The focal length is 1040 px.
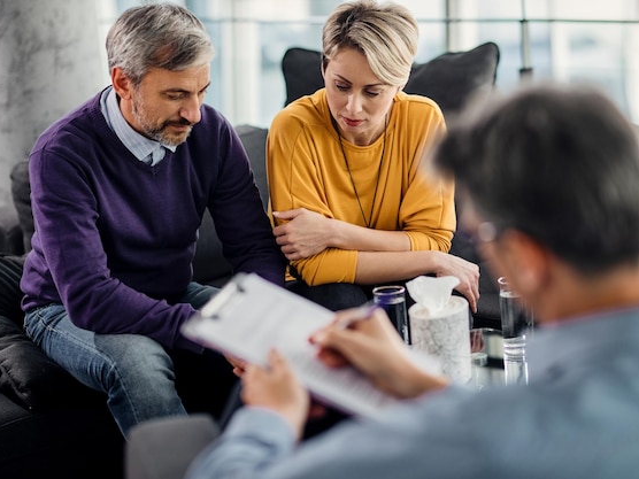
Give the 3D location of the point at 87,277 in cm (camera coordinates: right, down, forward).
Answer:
(-48, 8, 216)

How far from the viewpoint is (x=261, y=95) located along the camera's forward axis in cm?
576

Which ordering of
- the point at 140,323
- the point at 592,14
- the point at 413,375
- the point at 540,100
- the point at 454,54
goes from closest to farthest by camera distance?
1. the point at 540,100
2. the point at 413,375
3. the point at 140,323
4. the point at 454,54
5. the point at 592,14

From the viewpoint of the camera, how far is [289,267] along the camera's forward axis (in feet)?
8.33

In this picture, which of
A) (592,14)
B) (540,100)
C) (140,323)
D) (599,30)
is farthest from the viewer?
(592,14)

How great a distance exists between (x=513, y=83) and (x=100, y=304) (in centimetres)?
122

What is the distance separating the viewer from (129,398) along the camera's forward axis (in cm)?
211

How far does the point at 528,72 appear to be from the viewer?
127 inches

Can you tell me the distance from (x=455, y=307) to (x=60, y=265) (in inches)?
32.9

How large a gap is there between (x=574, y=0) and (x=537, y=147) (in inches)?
190

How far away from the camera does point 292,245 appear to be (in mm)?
2373

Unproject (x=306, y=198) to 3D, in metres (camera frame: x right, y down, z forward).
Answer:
(-0.03, -0.10, 2.43)

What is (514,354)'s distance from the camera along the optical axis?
208 cm

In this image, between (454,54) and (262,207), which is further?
(454,54)

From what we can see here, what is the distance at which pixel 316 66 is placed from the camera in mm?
3047

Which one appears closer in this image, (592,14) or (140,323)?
(140,323)

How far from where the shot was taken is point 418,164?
249 cm

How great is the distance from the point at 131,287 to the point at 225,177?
1.13 ft

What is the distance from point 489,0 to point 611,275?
4.88 m

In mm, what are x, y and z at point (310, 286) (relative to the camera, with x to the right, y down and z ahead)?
(-20, 109, 2402)

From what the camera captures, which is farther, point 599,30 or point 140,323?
point 599,30

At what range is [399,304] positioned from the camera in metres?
2.06

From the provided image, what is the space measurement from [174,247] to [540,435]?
157 cm
